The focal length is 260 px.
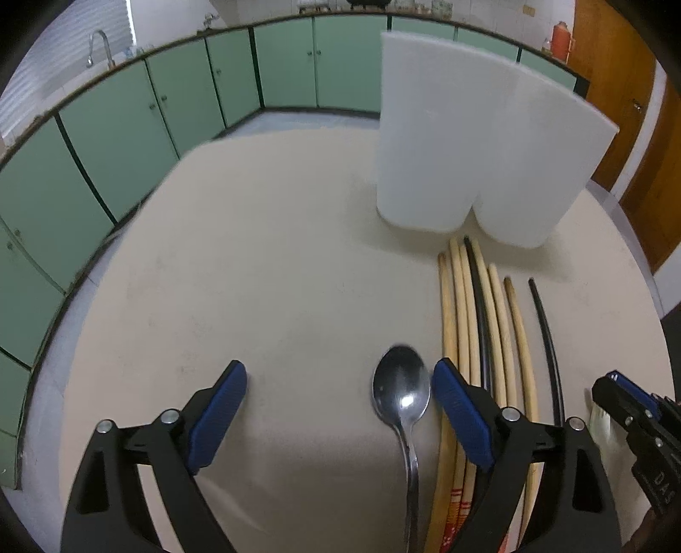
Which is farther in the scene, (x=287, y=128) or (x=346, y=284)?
(x=287, y=128)

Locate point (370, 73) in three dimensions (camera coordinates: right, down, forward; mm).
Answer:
(185, -1294, 1159)

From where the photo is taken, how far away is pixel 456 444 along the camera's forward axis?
0.10m

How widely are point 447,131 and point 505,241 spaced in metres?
0.10

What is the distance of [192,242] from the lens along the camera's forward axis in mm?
168

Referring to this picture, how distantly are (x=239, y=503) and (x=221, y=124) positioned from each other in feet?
5.90

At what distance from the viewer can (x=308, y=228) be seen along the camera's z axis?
170 millimetres

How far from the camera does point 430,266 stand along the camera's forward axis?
6.00 inches

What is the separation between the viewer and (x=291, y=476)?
3.66 inches

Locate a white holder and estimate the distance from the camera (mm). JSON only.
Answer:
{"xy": [477, 161], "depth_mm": 122}

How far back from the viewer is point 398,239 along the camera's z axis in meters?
0.16

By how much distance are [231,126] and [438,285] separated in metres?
1.81

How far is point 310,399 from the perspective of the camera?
0.11 metres

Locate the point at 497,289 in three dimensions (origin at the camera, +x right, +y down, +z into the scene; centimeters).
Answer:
(9.7, 0.0, 14.0)

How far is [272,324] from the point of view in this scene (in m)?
0.13

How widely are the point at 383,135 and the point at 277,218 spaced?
9.2 cm

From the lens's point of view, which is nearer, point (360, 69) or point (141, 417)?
point (141, 417)

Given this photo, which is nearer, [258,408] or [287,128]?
[258,408]
